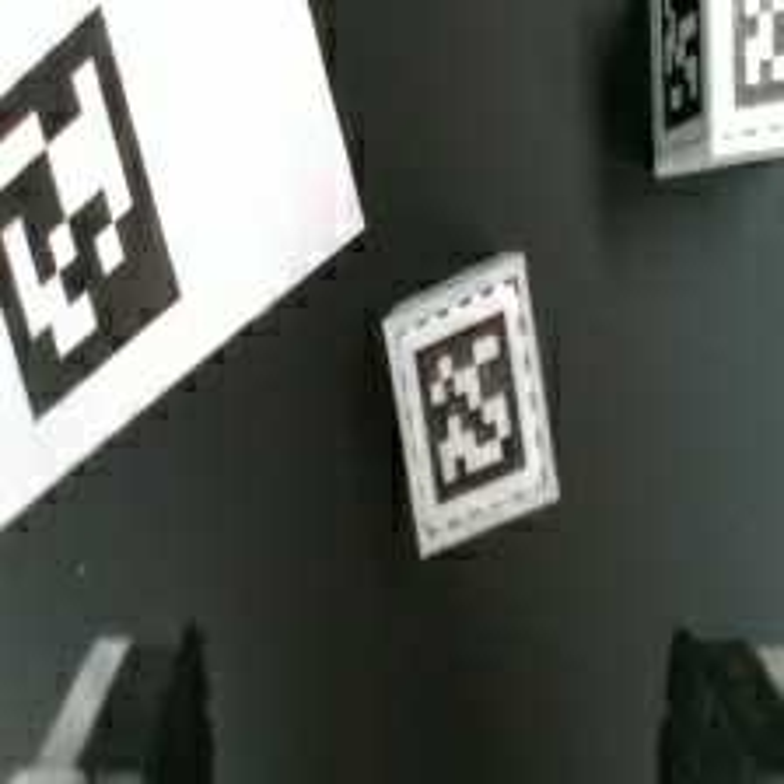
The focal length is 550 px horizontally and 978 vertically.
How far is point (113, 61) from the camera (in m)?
0.148
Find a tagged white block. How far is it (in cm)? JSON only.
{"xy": [463, 355], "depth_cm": 11.8}
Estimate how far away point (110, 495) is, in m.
0.157
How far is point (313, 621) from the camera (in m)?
0.156
